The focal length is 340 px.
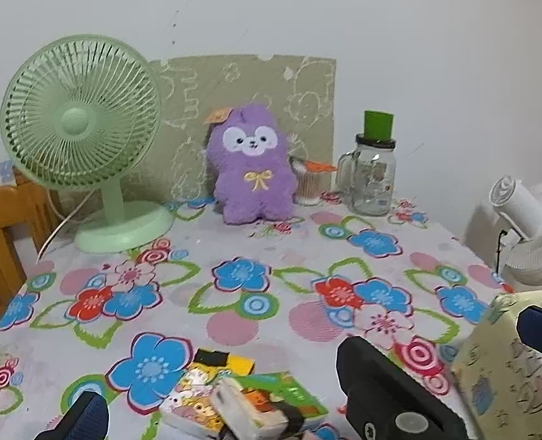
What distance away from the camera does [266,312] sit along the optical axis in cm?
35.4

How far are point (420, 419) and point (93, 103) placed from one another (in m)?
0.43

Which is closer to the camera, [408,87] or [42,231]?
[42,231]

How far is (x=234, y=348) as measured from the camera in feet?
0.99

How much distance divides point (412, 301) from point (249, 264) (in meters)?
0.21

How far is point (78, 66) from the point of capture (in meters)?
0.34

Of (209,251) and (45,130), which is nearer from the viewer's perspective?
(45,130)

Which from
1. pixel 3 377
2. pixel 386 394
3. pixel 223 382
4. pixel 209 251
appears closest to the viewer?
pixel 386 394

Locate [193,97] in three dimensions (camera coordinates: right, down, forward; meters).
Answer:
(-0.135, -0.233, 0.598)

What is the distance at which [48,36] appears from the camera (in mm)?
472

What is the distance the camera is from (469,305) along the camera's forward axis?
14.62 inches

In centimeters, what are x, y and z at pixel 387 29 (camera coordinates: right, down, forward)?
(24.6, -41.3, 61.3)

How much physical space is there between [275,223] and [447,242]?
297 millimetres

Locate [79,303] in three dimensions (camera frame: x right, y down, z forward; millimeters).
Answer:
(-232, 92, 360)

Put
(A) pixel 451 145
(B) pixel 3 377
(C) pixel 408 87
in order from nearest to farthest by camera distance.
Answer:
(B) pixel 3 377
(C) pixel 408 87
(A) pixel 451 145

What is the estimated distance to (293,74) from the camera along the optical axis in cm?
62.1

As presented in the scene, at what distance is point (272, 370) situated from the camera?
27.9cm

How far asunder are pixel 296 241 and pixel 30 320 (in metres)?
0.38

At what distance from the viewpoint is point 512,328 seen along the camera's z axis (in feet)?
0.64

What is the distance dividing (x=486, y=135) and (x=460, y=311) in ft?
2.04

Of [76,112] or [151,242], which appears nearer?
[76,112]

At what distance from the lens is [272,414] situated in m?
0.19

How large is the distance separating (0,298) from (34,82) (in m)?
0.56
